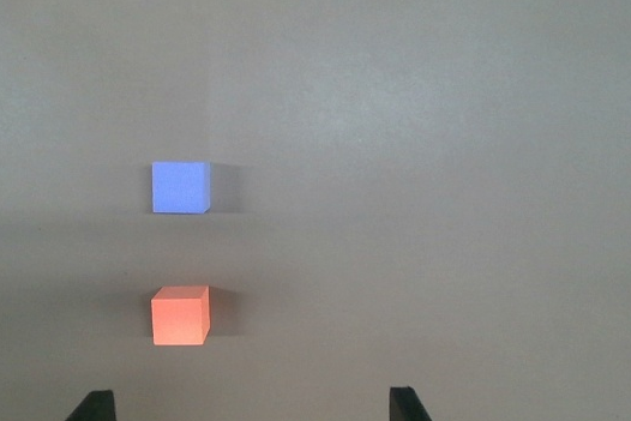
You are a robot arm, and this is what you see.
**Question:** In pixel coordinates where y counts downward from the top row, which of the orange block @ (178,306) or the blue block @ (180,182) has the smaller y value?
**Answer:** The blue block

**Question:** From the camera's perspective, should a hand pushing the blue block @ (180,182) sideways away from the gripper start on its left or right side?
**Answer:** Right

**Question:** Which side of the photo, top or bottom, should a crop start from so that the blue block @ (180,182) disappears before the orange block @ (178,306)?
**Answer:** Top

